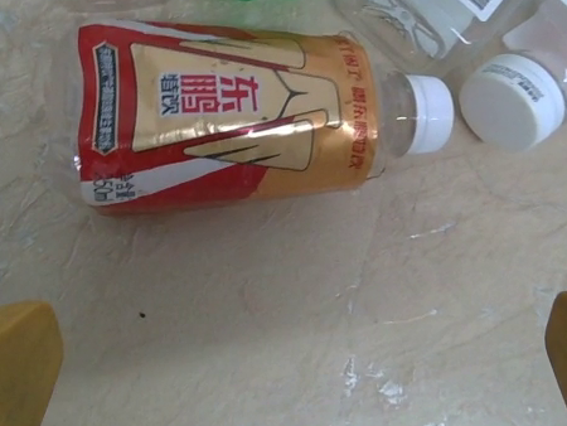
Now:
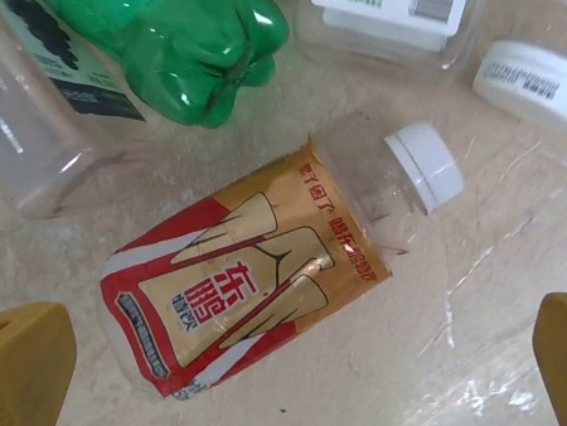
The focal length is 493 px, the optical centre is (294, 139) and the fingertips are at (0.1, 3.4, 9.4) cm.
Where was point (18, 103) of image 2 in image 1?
out of view
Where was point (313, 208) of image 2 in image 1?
[342, 69]
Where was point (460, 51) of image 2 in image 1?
[478, 40]
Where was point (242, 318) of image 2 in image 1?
[226, 131]
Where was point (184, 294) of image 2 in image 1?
[180, 77]
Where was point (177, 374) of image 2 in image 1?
[121, 155]
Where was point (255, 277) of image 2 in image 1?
[261, 98]
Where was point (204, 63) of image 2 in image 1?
out of view
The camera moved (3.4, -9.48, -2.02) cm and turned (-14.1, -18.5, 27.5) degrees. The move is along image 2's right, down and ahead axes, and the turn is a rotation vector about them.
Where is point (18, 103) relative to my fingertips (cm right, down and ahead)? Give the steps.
Match in image 1: out of view, so can't triangulate
Depth ~ 16.8 cm
Right of the camera = (x - centre x) * depth / focal length = (18 - 294) * 16.8 / 493 = -9.4 cm
Down from the camera = (y - centre y) * depth / focal length = (103 - 139) * 16.8 / 493 = -1.2 cm
From the fingertips = (right, down, depth) - fingertips = (-9.4, -1.2, 16.8) - (0.1, 3.4, 9.4) = (-9.5, -4.6, 7.4) cm
Would the fingertips close on that exact spot? no
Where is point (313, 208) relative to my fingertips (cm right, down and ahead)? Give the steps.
Match in image 1: (342, 69)
Lens distortion: small
With the camera's turn undone = (342, 69) rotated by (14.1, 18.5, -27.5) degrees = (441, -128)
Parallax in y = -128 - 208 = -336 px
Pixels from centre = -128 - 139 = -267 px
Depth = (focal length * move down - pixels from centre * move ahead) / parallax = (493 * (-9.48) - (-267) * (-2.02)) / (-336) = (-4673.64 - 539.34) / (-336) = -5212.98 / (-336) = 15.5 cm
Right of the camera = (x - centre x) * depth / focal length = (313 - 294) * 15.5 / 493 = 0.6 cm
Down from the camera = (y - centre y) * depth / focal length = (208 - 139) * 15.5 / 493 = 2.2 cm
From the fingertips = (right, down, depth) - fingertips = (0.6, 2.2, 15.5) - (0.1, 3.4, 9.4) = (0.5, -1.2, 6.1) cm
Would the fingertips close on that exact spot? no
